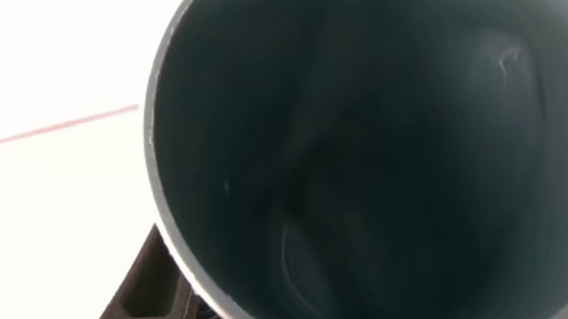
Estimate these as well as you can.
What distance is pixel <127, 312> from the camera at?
8.4cm

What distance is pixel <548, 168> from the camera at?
9.0cm

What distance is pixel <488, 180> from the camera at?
11.3cm

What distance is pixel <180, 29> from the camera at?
7.5cm

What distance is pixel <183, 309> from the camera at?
8.3cm

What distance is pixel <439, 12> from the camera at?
9.6cm

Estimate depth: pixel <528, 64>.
9.0cm

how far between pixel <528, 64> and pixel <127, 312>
8.9cm

